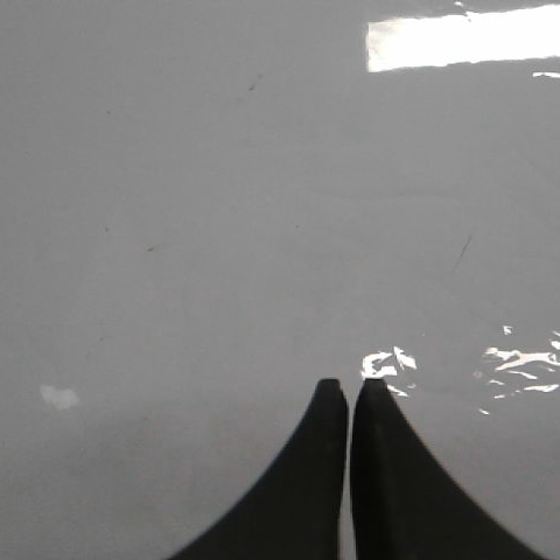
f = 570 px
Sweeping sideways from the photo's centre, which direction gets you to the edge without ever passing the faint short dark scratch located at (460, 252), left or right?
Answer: Left.
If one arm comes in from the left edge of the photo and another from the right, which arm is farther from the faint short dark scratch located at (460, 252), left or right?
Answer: Left.
